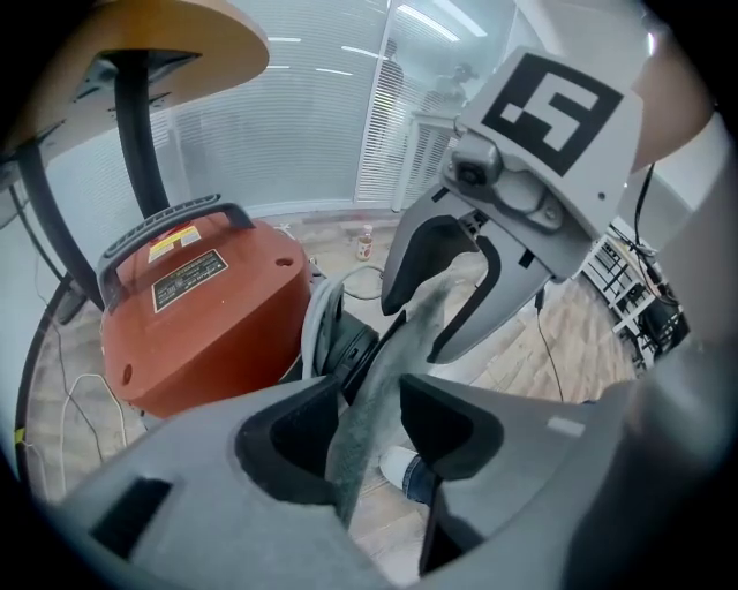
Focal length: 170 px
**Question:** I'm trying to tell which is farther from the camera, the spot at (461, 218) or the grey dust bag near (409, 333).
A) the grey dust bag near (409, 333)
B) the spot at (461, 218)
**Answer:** A

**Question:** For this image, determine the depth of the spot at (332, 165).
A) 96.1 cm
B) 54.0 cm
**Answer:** A

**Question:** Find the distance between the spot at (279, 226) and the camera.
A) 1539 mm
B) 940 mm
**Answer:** B

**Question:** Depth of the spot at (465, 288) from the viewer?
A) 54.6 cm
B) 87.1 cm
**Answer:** B

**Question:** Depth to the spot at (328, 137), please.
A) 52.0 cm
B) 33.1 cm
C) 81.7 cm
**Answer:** C

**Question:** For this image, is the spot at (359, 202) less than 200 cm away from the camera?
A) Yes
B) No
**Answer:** A

